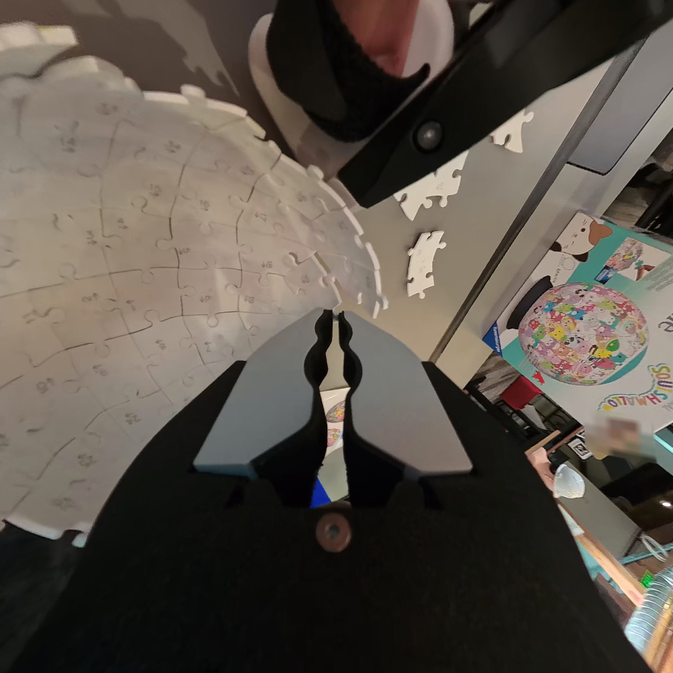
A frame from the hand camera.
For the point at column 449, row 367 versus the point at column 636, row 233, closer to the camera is the point at column 636, row 233.
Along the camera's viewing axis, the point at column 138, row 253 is 11.8 cm out.
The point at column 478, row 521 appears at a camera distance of 5.4 cm.
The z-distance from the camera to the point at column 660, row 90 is 24.0 cm.
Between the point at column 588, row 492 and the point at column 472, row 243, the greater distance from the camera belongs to the point at column 588, row 492.
